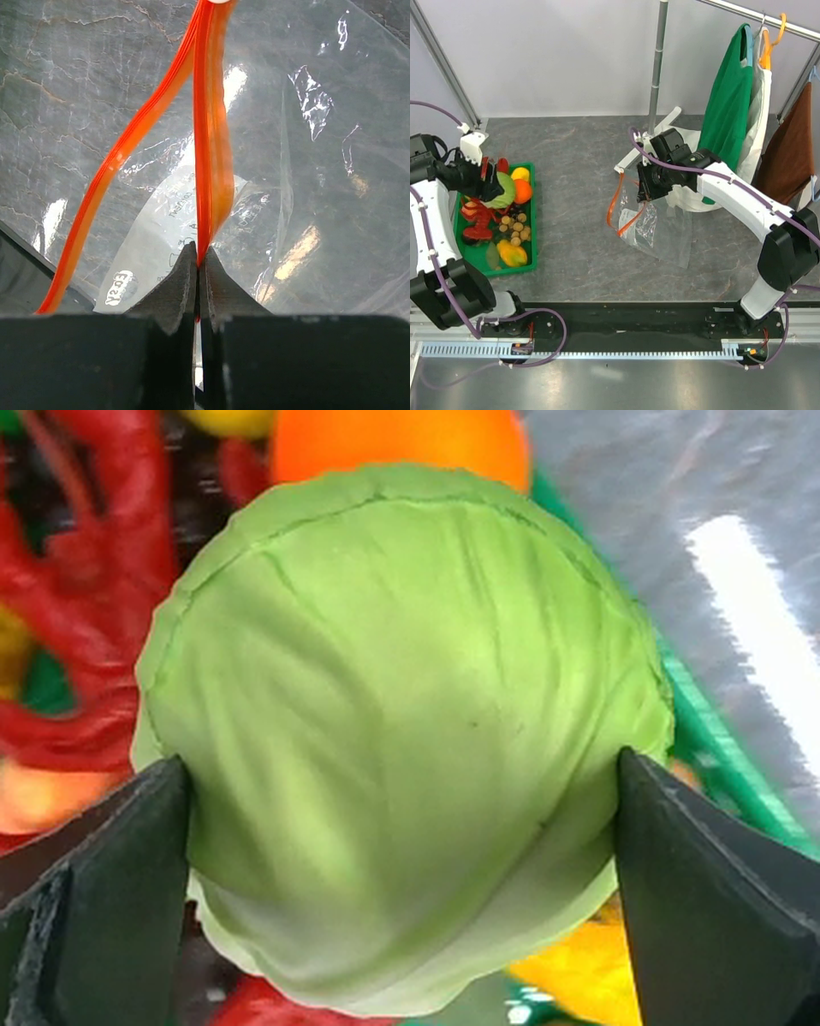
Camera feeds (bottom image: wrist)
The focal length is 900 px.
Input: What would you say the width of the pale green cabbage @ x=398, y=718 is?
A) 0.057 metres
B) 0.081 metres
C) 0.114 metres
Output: B
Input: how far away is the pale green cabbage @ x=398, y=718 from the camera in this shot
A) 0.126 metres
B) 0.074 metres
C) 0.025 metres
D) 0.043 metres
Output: A
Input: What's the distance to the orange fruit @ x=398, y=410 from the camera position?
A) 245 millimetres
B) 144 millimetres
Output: A
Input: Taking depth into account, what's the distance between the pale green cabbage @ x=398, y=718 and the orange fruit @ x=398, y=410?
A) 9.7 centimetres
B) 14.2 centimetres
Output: B
